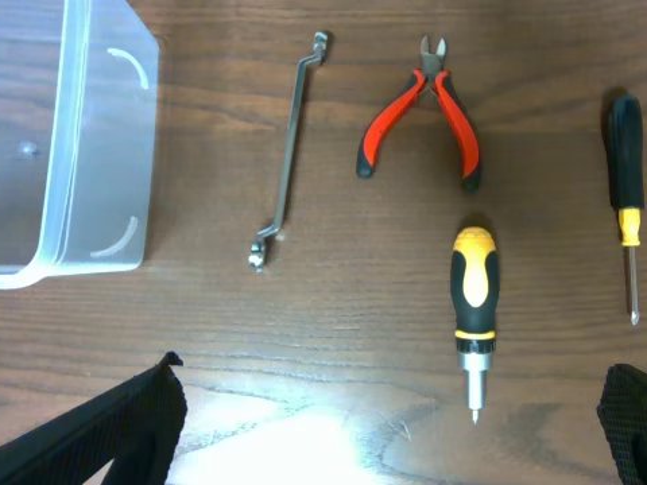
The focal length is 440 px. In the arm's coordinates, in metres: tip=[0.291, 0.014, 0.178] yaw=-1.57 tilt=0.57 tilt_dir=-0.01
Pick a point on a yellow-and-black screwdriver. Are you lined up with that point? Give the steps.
Yellow-and-black screwdriver: pixel (475, 282)
Spot straight below the gripper: (385, 336)
Gap right in the picture ≈ 0.052 m
Gap up in the picture ≈ 0.034 m
Picture right, in the arm's axes = (cos(yaw), sin(yaw)) = (cos(-1.57), sin(-1.57)) = (0.001, -1.000)
Picture up, in the arm's axes = (-sin(yaw), cos(yaw)) = (1.000, 0.001)
Move = gap right × picture right + gap up × picture up = 0.052 × (0.001, -1.000) + 0.034 × (1.000, 0.001) = (0.034, -0.052) m
New position = tip + move = (0.291, 0.014) + (0.034, -0.052) = (0.325, -0.038) m
Length of the move = √(0.034² + (-0.052)²) = 0.062 m
Lined up (within 0.02 m)? 0.062 ≥ 0.02, so no
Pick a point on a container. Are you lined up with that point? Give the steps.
Container: pixel (64, 93)
Spot straight below the gripper: (385, 336)
Gap right in the picture ≈ -0.147 m
Gap up in the picture ≈ 0.113 m
Picture right, in the arm's axes = (cos(yaw), sin(yaw)) = (cos(-1.57), sin(-1.57)) = (0.001, -1.000)
Picture up, in the arm's axes = (-sin(yaw), cos(yaw)) = (1.000, 0.001)
Move = gap right × picture right + gap up × picture up = -0.147 × (0.001, -1.000) + 0.113 × (1.000, 0.001) = (0.113, 0.147) m
New position = tip + move = (0.291, 0.014) + (0.113, 0.147) = (0.404, 0.161) m
Length of the move = √(0.113² + 0.147²) = 0.185 m
Lined up (within 0.02 m)? 0.185 ≥ 0.02, so no
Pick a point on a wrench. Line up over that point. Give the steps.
Wrench: pixel (321, 38)
Spot straight below the gripper: (385, 336)
Gap right in the picture ≈ -0.046 m
Gap up in the picture ≈ 0.200 m
Picture right, in the arm's axes = (cos(yaw), sin(yaw)) = (cos(-1.57), sin(-1.57)) = (0.001, -1.000)
Picture up, in the arm's axes = (-sin(yaw), cos(yaw)) = (1.000, 0.001)
Move = gap right × picture right + gap up × picture up = -0.046 × (0.001, -1.000) + 0.200 × (1.000, 0.001) = (0.200, 0.046) m
New position = tip + move = (0.291, 0.014) + (0.200, 0.046) = (0.491, 0.060) m
Length of the move = √(0.200² + 0.046²) = 0.205 m
Lined up to begin with (within 0.02 m)? 0.205 ≥ 0.02, so no
